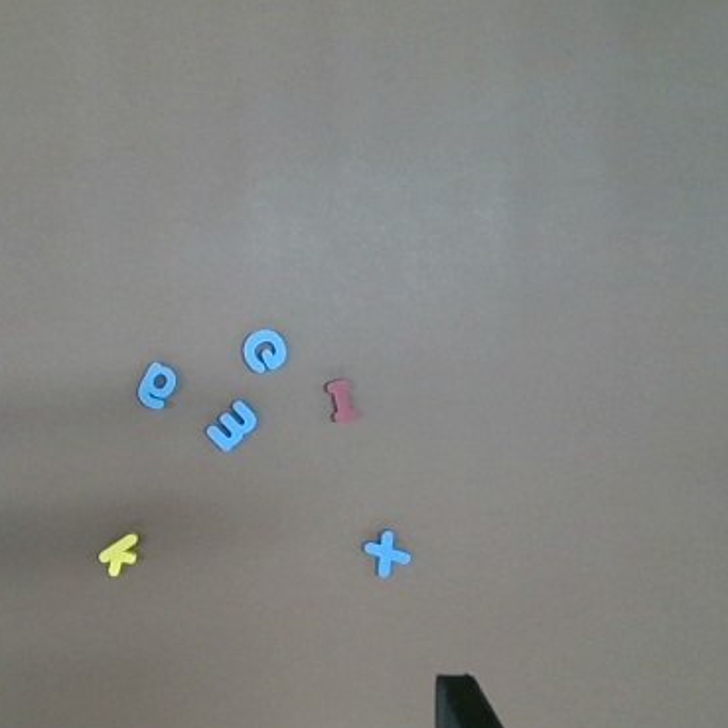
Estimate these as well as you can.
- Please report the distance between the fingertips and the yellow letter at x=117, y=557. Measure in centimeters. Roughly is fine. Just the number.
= 44
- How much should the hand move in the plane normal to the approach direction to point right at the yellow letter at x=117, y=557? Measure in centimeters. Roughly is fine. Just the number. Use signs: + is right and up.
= -10, -10
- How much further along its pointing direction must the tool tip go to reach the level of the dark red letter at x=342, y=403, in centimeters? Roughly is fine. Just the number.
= 42
